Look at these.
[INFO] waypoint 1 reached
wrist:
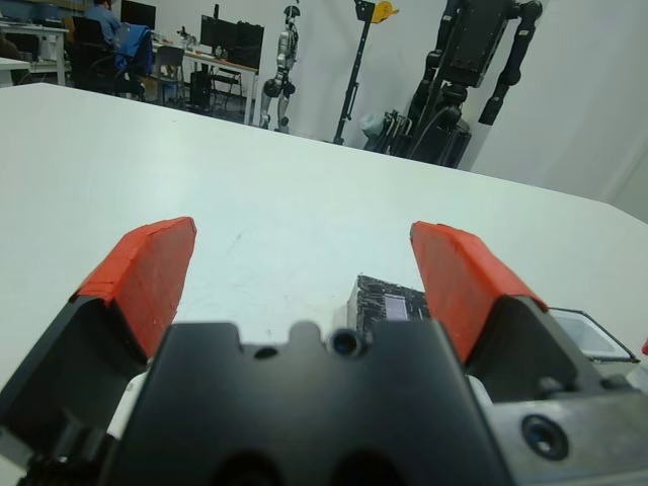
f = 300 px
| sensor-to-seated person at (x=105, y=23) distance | 2.2 metres |
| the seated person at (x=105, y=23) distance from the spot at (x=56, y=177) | 2.8 metres |
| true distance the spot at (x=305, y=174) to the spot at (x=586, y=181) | 3.4 metres |
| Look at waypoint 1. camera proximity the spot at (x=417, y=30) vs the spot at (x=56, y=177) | the spot at (x=56, y=177) |
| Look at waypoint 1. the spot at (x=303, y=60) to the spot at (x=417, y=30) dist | 1.0 metres |
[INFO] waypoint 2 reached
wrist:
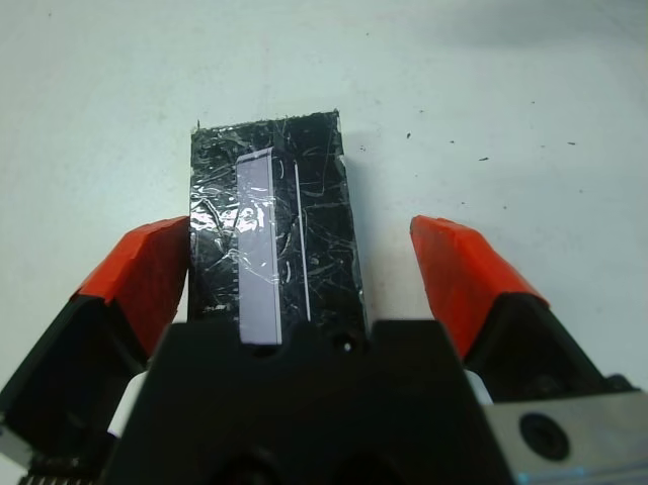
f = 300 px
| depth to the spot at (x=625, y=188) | 0.1 metres |
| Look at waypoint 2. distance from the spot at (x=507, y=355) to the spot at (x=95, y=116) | 0.2 metres |
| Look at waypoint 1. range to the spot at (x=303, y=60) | 2.6 metres |
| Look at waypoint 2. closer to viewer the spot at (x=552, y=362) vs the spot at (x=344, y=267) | the spot at (x=552, y=362) |
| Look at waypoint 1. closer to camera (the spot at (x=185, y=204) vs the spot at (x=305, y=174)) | the spot at (x=185, y=204) |
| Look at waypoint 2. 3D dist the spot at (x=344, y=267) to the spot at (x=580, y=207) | 0.1 metres |
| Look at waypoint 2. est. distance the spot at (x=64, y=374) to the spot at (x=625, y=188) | 0.2 metres |
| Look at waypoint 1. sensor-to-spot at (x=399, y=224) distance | 0.4 metres |
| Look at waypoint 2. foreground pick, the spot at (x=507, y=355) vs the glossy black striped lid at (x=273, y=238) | the spot at (x=507, y=355) |
